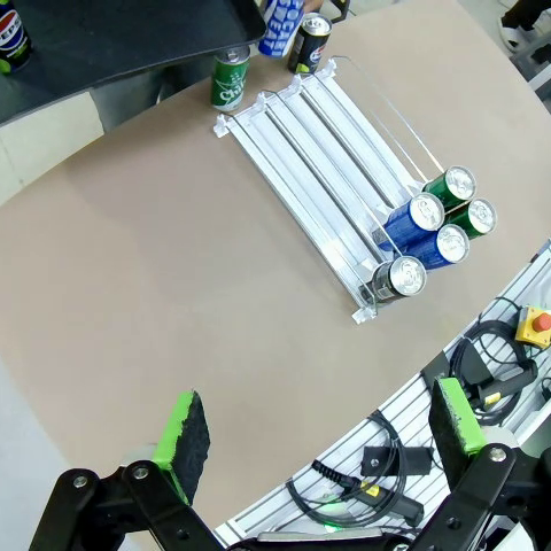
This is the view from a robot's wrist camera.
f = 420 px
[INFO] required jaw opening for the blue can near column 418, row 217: 5.0 cm
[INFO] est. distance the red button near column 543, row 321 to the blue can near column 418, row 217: 47.5 cm
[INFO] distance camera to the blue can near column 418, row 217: 51.3 cm
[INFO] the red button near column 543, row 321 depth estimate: 75.7 cm
